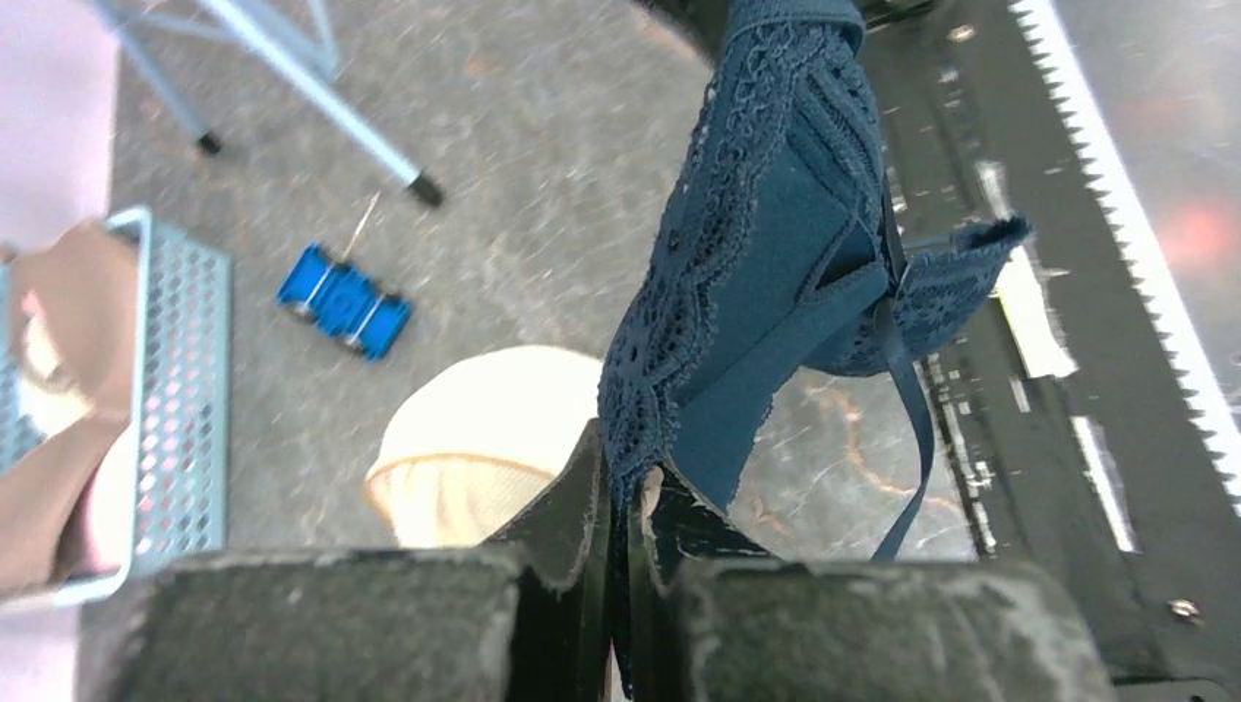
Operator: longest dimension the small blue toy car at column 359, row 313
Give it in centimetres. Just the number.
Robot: 9.7
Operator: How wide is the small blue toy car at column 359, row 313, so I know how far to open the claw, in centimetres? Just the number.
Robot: 5.3
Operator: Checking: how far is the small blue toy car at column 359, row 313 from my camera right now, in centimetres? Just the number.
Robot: 48.7
